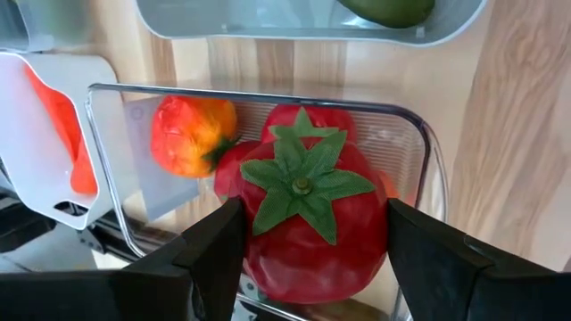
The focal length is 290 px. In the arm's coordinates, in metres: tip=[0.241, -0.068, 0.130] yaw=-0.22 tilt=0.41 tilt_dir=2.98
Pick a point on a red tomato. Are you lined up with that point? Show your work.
Red tomato: at (326, 117)
Where the gripper would land: (315, 214)
Offset right in the picture ≈ -0.021 m (measured in the arm's xy plane; from this camera angle, the point appears right of the landing spot)
Offset up in the picture ≈ 0.020 m
Picture right, in the arm's axes = (cos(yaw), sin(yaw)) = (cos(-0.22), sin(-0.22)) = (0.976, -0.218)
Picture up, in the arm's axes = (-sin(yaw), cos(yaw)) = (0.218, 0.976)
Move = offset right · picture right + offset up · picture up = -0.021 · (0.976, -0.218) + 0.020 · (0.218, 0.976) = (-0.016, 0.024) m
Goal = tip + move = (0.241, -0.068) + (-0.016, 0.024) = (0.225, -0.044) m
Length of the move = √((-0.016)² + 0.024²) = 0.029 m
Lined up (within 0.02 m)? 0.029 ≥ 0.02, so no
